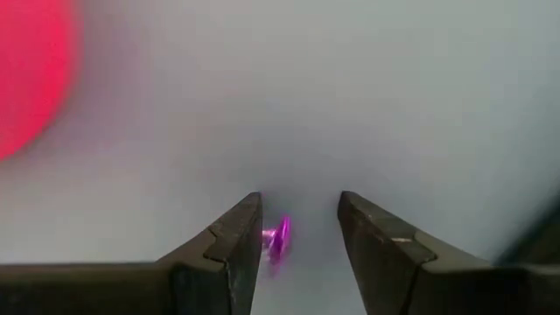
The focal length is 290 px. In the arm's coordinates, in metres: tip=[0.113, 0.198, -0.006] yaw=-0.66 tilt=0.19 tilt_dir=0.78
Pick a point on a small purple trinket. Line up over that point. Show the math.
Small purple trinket: pixel (275, 235)
Spot straight below the gripper: (305, 203)
Gap right in the picture ≈ -0.012 m
Gap up in the picture ≈ -0.012 m
Picture right, in the arm's axes = (cos(yaw), sin(yaw)) = (cos(-0.66), sin(-0.66)) = (0.790, -0.613)
Picture up, in the arm's axes = (-sin(yaw), cos(yaw)) = (0.613, 0.790)
Move = gap right × picture right + gap up × picture up = -0.012 × (0.790, -0.613) + (-0.012) × (0.613, 0.790) = (-0.017, -0.002) m
Target = tip + move = (0.113, 0.198) + (-0.017, -0.002) = (0.096, 0.196) m
Distance to move = √((-0.017)² + (-0.002)²) = 0.017 m
Already lined up (within 0.02 m)? 0.017 < 0.02, so yes
